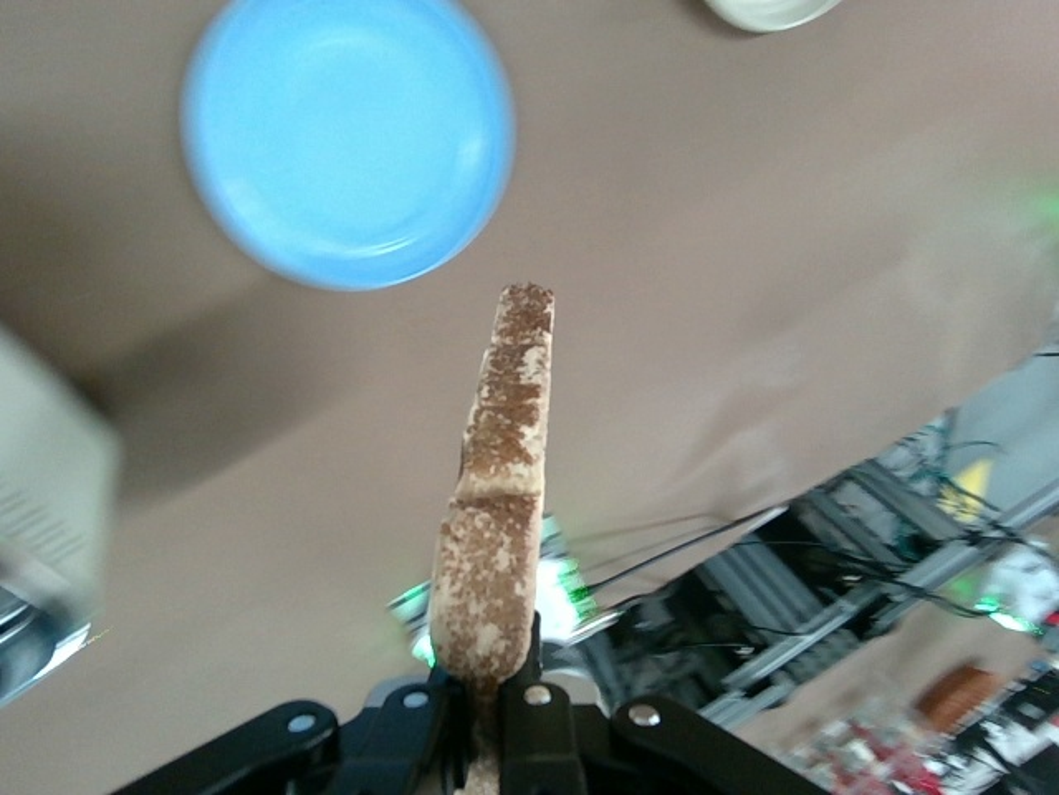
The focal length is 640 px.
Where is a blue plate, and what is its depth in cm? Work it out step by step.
Location: (351, 125)
Edges: (184, 144), (512, 144)
Apparent span = 512 - 184 = 328 px
Actual span ≈ 21.3 cm
Depth = focal length · actual span / apparent span = 640 · 21.3 / 328 = 41.6 cm
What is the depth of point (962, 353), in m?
0.892
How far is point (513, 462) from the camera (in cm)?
14.4
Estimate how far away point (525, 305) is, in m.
0.178
